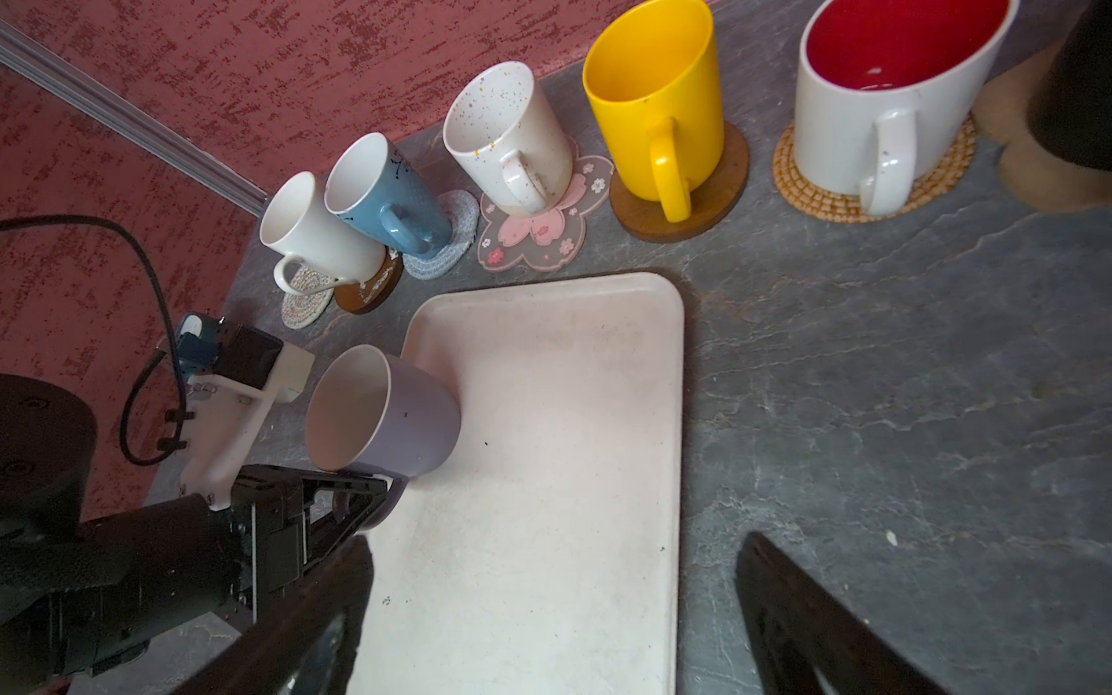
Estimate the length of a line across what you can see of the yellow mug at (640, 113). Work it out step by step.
Actual size ≈ 8.0 cm
Endpoints: (596, 118), (721, 105)
Size in the image = √((721 − 596)² + (118 − 105)²) = 126 px
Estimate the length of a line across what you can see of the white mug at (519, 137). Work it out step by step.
Actual size ≈ 8.4 cm
Endpoints: (464, 169), (554, 118)
Size in the image = √((554 − 464)² + (169 − 118)²) = 103 px
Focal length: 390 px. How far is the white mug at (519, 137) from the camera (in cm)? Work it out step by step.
Depth = focal length × actual size / size in the image = 390 × 8.4 / 103 = 31.8 cm
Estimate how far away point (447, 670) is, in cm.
27.5
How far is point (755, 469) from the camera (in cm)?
23.5
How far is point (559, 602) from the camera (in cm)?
25.7
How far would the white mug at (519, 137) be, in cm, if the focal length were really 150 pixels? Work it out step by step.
Depth = focal length × actual size / size in the image = 150 × 8.4 / 103 = 12.2 cm
